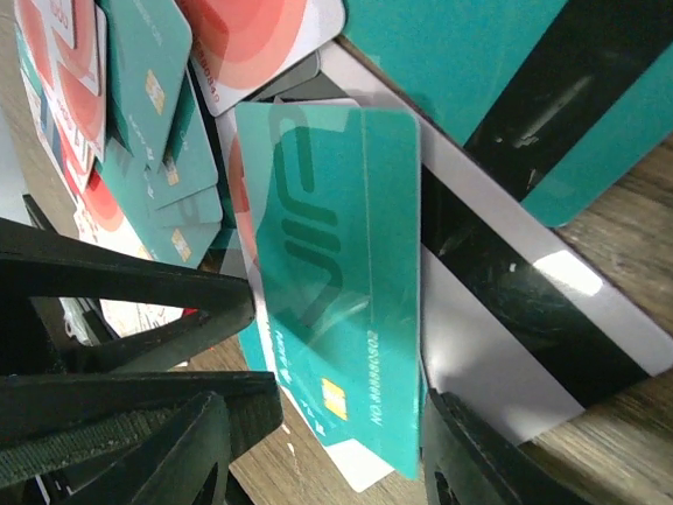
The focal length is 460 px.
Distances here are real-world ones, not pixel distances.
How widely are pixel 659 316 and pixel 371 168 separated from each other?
49 mm

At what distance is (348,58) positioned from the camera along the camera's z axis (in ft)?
0.27

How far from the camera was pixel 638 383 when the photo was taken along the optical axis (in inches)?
2.57

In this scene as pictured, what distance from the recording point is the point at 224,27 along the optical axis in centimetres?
10.2

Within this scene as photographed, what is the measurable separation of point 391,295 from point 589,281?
3.7 centimetres

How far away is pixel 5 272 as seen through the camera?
0.359 ft

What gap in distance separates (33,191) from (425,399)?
0.46m

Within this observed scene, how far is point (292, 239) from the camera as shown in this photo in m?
0.11

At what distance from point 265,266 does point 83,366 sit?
0.07 m

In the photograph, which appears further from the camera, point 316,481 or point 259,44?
point 316,481

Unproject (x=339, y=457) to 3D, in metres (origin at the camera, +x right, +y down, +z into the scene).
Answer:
(0.001, 0.063, 0.139)

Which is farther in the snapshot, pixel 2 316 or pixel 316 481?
pixel 316 481

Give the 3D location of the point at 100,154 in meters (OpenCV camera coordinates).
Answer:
(-0.088, -0.036, 0.165)

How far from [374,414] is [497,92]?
79 millimetres

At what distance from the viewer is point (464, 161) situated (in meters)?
0.07

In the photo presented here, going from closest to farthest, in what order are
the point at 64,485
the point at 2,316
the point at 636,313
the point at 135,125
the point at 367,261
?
the point at 636,313, the point at 367,261, the point at 2,316, the point at 135,125, the point at 64,485

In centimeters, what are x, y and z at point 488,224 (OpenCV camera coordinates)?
(2.4, -0.5, 7.4)

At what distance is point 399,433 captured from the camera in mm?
106

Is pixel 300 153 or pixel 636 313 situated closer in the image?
pixel 636 313

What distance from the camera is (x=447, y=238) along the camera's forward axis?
0.265ft

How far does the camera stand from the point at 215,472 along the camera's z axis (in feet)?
0.29

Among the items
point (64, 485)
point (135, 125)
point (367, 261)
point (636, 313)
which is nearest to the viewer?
point (636, 313)

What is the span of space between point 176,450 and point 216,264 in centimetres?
9.2
